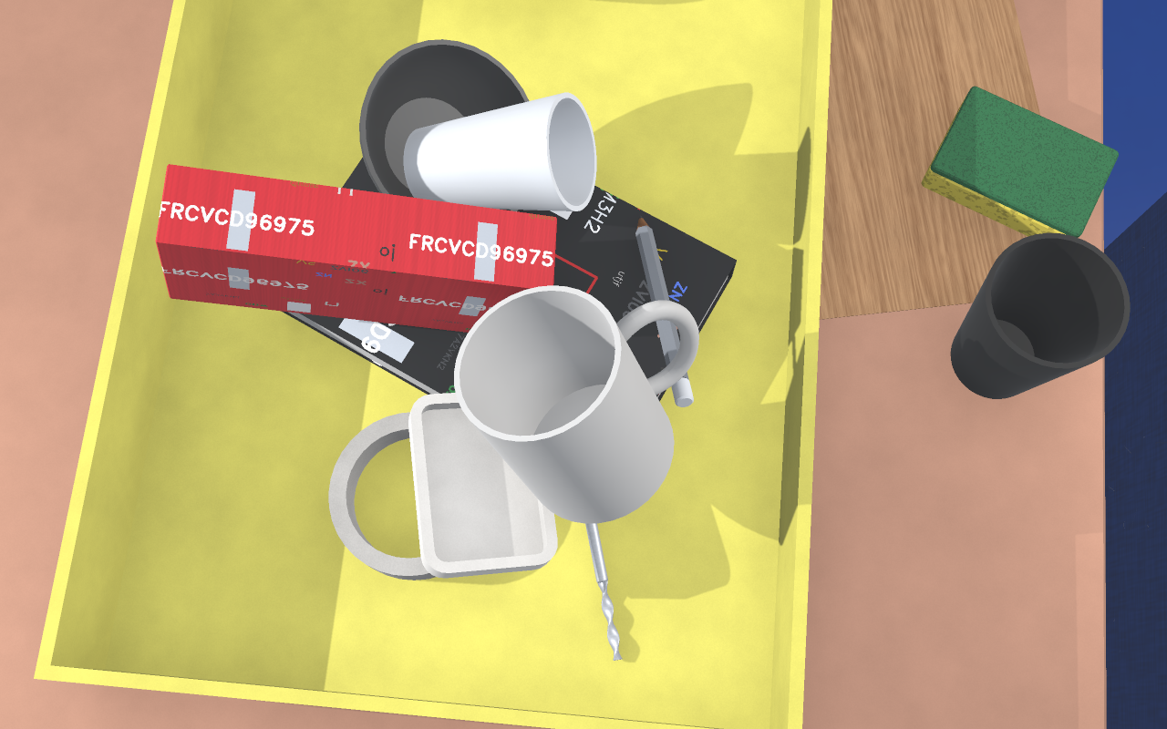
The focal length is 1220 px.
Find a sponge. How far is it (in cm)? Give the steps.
Pixel: (1019, 167)
Opposite edges: (945, 134), (1095, 204)
Size in pixels = sqrt((1095 - 945)^2 + (204 - 134)^2) = 166 px
True size: about 9.9 cm
Depth = focal length * true size / size in pixels = 1220 * 9.9 / 166 = 72.8 cm
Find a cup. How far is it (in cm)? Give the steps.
Pixel: (1041, 315)
Opposite edges: (952, 344), (1121, 274)
Size in pixels = sqrt((1121 - 952)^2 + (344 - 274)^2) = 183 px
True size: about 10.6 cm
Depth = focal length * true size / size in pixels = 1220 * 10.6 / 183 = 70.7 cm
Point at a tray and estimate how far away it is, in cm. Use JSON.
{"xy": [471, 498], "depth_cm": 68.5}
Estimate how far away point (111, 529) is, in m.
0.703
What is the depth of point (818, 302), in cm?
68.7
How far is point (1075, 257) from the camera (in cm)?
66.8
